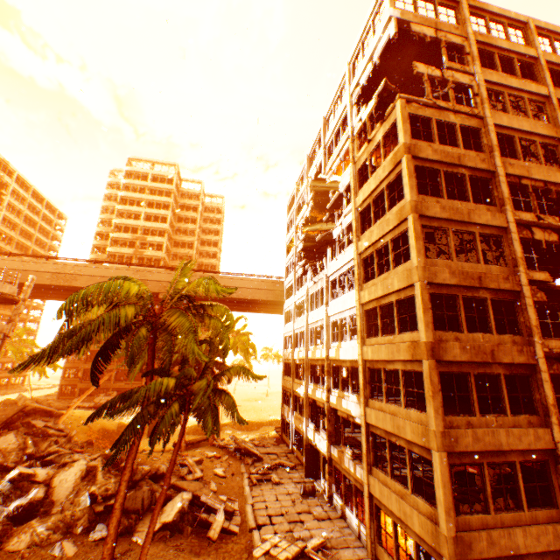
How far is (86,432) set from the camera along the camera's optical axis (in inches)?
1176

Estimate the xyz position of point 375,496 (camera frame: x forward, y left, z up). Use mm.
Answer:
(12750, -4363, -9861)

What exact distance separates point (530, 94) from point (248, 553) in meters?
28.4

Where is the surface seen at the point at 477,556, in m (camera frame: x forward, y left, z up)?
(8.85, -6.24, -8.75)

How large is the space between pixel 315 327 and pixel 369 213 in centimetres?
1018

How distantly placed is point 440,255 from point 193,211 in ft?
200

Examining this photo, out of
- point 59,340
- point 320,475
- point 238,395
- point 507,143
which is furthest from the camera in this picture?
point 238,395

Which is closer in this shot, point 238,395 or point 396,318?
point 396,318

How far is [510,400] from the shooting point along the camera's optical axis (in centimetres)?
1995

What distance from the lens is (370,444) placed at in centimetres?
1374

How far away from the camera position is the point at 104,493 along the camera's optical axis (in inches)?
583

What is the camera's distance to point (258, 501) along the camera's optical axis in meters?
17.3

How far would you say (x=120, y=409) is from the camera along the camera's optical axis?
787 cm

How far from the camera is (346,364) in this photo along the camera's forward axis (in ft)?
55.8

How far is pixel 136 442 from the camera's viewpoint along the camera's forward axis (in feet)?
36.1

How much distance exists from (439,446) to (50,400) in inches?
2360

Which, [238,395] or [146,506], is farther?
[238,395]

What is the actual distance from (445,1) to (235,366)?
24148 mm

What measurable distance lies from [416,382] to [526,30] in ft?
79.8

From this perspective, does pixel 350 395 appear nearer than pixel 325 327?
Yes

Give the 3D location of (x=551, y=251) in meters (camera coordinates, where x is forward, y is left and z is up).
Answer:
(23.53, -22.83, 2.39)

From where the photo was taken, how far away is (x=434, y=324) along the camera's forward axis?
22.1m

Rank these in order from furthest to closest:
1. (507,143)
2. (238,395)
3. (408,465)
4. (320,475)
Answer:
(238,395), (320,475), (507,143), (408,465)
